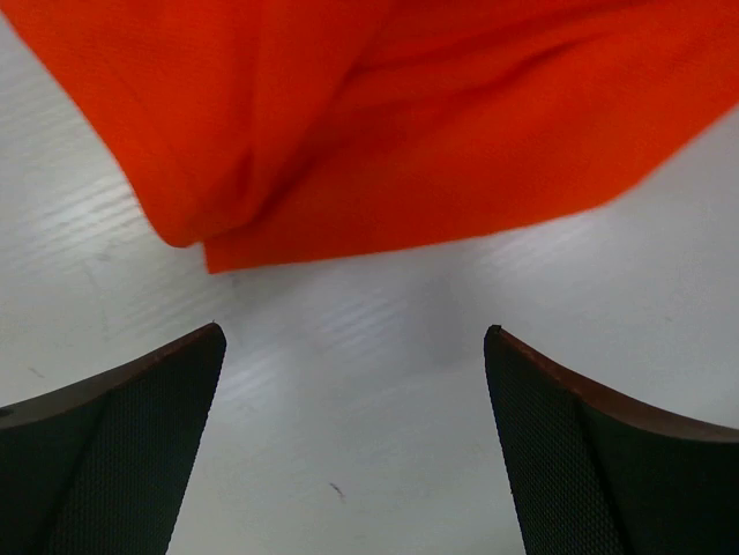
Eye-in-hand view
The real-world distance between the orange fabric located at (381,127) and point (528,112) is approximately six centimetres.
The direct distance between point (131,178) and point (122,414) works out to eleven centimetres.
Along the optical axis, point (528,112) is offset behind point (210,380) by four centimetres.
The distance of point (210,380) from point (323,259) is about seven centimetres.
